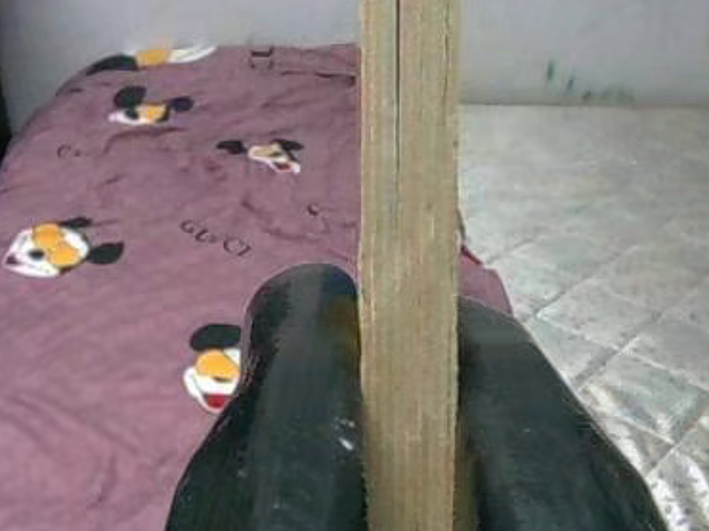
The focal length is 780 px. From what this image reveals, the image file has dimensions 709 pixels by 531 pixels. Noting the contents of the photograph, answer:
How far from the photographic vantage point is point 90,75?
1250 millimetres

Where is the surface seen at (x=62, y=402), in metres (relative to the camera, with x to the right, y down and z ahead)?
(-0.252, 0.118, 0.658)

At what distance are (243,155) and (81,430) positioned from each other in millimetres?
522

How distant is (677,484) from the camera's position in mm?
615

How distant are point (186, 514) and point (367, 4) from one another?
4.9 cm

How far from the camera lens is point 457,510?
0.212ft

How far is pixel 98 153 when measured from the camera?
3.464 feet

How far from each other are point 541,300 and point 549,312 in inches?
0.93

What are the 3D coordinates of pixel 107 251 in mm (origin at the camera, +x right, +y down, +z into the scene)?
(-279, -16, 864)

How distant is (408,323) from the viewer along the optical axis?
66 mm

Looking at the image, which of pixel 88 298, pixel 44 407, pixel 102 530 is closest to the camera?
pixel 102 530

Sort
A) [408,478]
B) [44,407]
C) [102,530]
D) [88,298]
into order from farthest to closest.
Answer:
[88,298]
[44,407]
[102,530]
[408,478]

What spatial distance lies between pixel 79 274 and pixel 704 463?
63.4 cm

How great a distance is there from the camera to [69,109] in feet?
3.85

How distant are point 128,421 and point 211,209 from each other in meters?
0.36

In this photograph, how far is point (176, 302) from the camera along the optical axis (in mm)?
785

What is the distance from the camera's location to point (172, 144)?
1081 mm

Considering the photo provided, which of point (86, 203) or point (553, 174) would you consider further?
point (553, 174)

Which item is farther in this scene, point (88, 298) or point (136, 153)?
point (136, 153)

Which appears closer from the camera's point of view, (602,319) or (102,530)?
(102,530)

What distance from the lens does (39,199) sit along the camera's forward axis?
0.95 m

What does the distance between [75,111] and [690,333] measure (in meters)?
0.91

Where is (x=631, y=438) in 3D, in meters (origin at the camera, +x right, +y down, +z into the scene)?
(0.233, 0.146, 0.657)
